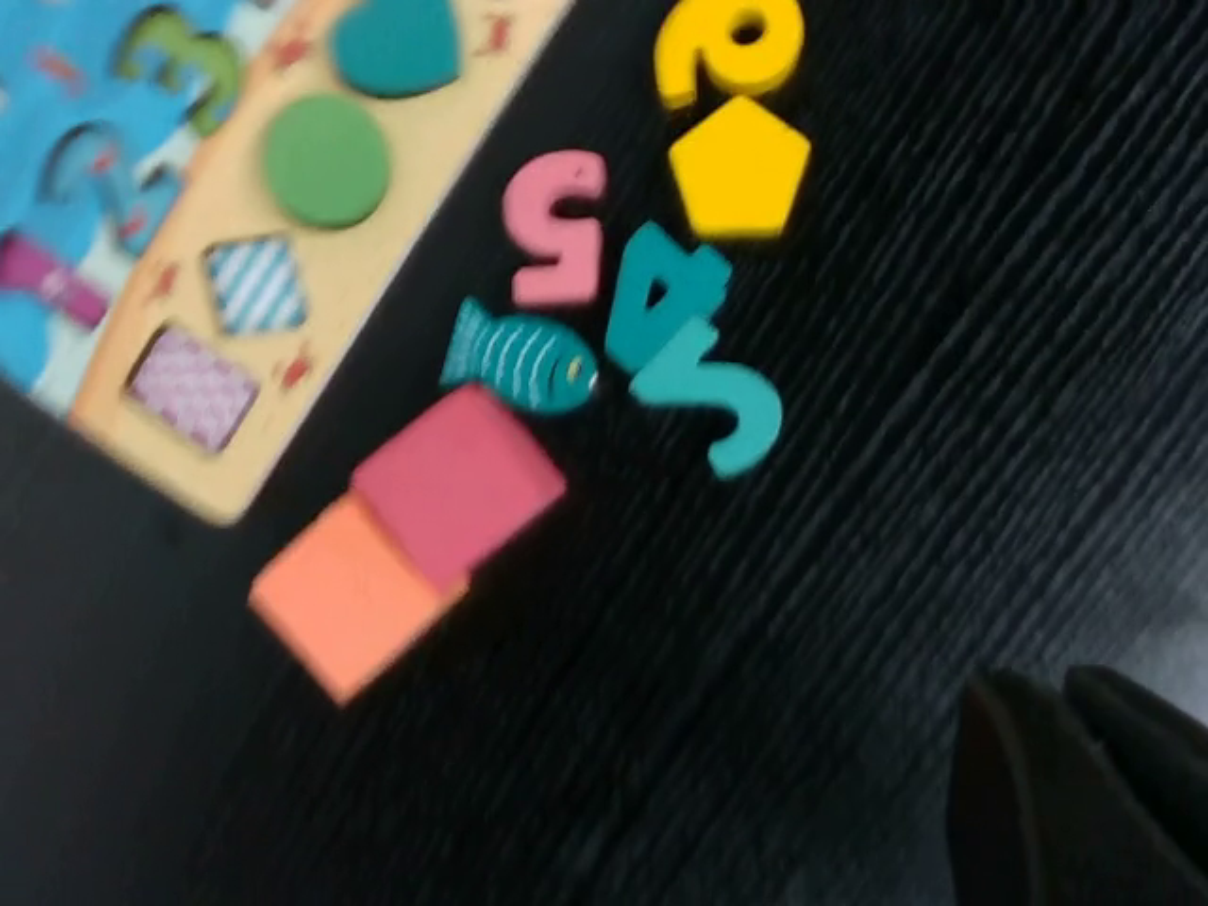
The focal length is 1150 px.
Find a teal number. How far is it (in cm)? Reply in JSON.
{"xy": [687, 350], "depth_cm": 30.2}
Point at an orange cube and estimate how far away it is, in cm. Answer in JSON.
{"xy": [350, 595], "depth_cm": 29.9}
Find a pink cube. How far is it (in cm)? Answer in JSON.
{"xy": [457, 484], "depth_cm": 29.6}
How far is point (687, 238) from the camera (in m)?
0.30
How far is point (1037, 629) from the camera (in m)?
0.29
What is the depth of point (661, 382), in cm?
30.4
